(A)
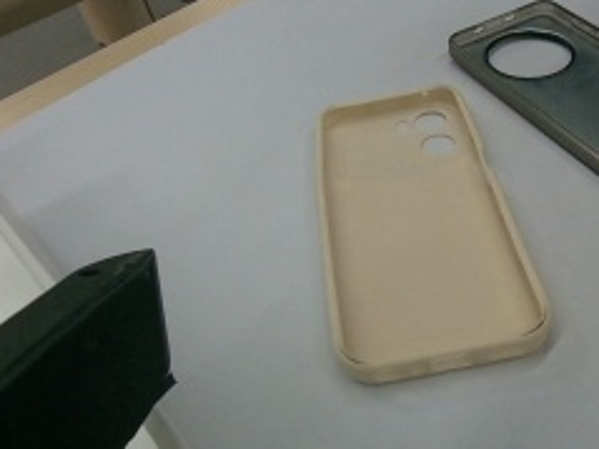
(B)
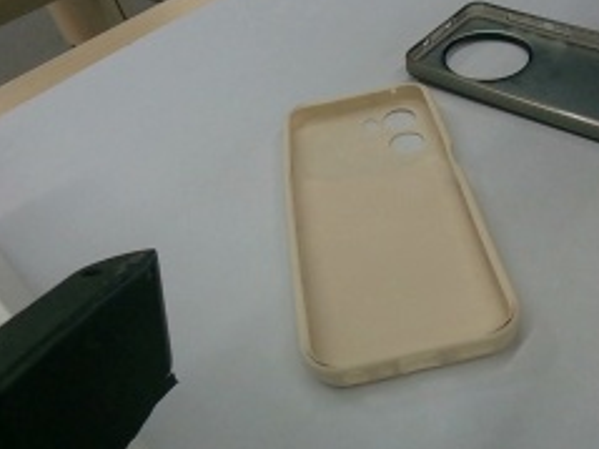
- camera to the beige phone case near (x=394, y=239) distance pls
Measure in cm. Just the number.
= 23.8
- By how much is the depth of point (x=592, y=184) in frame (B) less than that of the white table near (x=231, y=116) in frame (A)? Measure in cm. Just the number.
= 11.4
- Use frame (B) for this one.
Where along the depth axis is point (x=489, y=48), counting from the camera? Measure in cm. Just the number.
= 32.6
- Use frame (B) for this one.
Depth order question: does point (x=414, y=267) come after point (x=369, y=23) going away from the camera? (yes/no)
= No.
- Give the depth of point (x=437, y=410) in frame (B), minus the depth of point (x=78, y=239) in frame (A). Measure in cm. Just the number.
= -11.5
